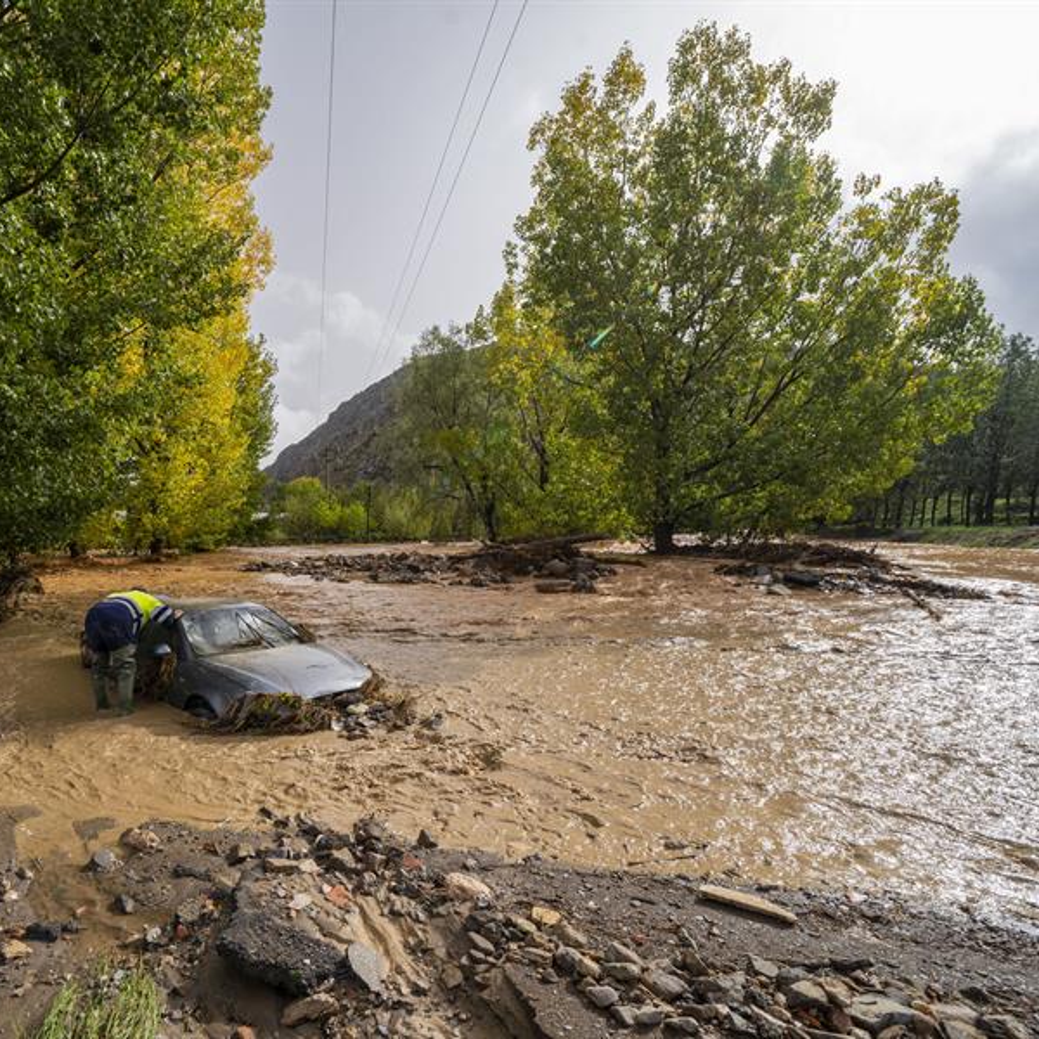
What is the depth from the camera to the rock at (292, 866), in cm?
330.5
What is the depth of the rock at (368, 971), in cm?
258.2
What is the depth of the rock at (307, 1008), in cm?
236.7
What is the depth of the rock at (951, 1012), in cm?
236.1
